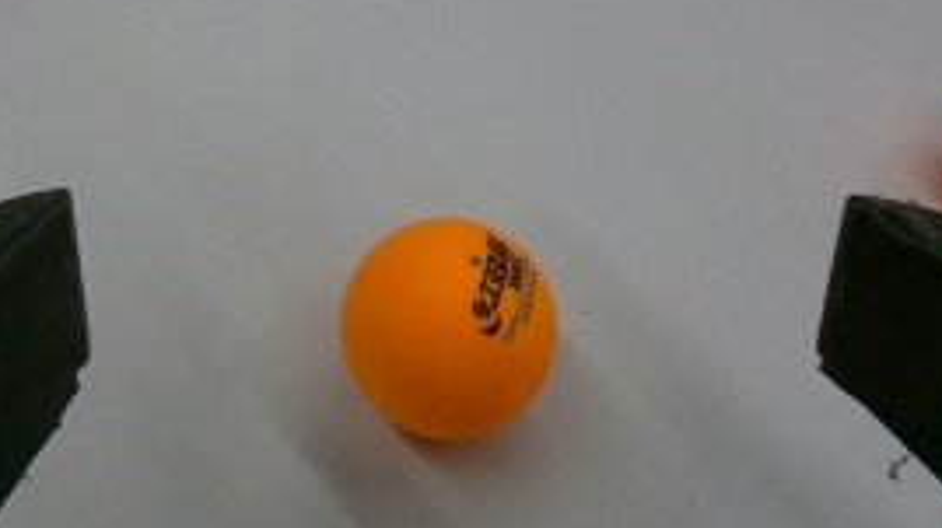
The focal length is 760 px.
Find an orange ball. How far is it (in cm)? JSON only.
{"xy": [446, 302], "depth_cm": 12.5}
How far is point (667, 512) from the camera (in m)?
0.148
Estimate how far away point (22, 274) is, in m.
0.074
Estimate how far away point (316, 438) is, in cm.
14.9
